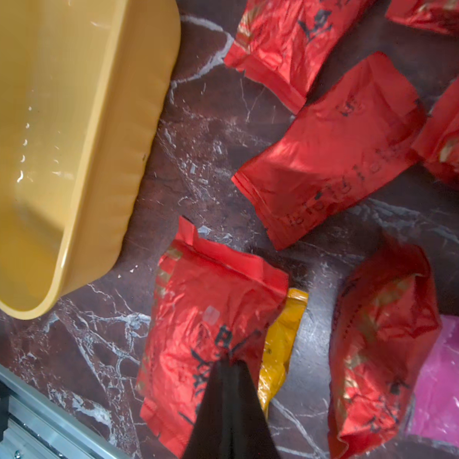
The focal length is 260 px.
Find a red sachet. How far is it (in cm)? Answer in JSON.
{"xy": [219, 292], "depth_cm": 9.5}
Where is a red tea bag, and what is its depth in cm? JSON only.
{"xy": [385, 333], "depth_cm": 10.6}
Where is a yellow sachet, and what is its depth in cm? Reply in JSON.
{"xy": [283, 330], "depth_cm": 14.8}
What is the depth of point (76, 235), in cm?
15.4
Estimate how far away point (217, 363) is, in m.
0.091
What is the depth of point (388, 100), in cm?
12.7
